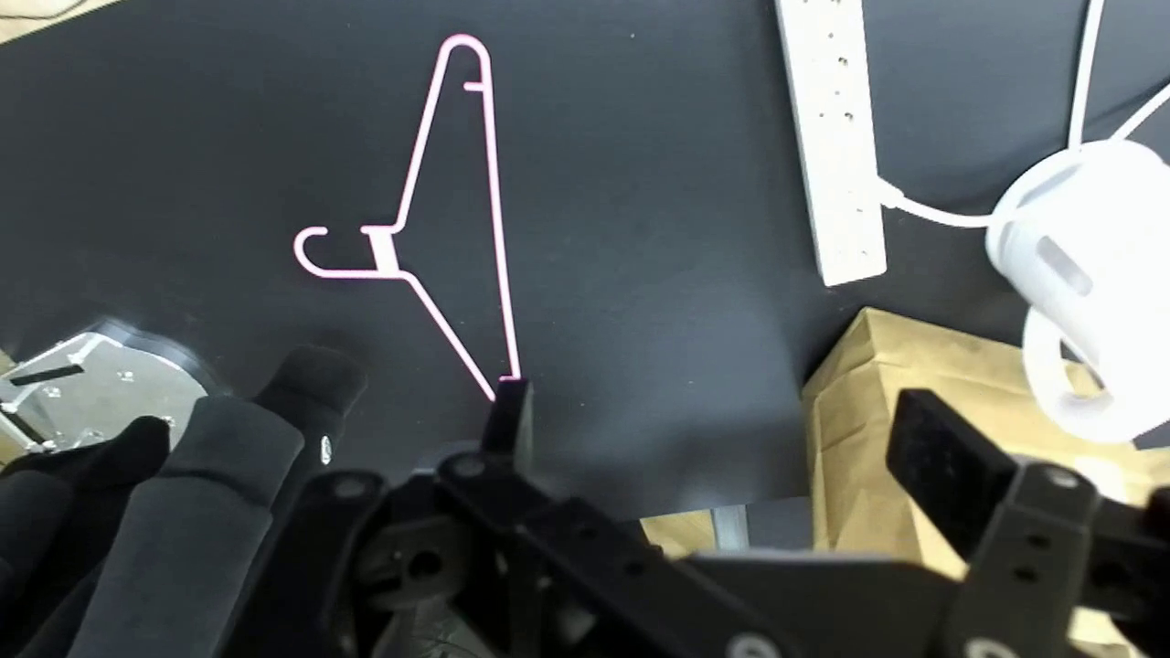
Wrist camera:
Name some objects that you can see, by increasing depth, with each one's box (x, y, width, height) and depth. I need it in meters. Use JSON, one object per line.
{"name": "white power strip", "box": [775, 0, 112, 286], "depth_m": 0.482}
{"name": "brown paper bag", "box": [803, 309, 367, 336], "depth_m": 0.587}

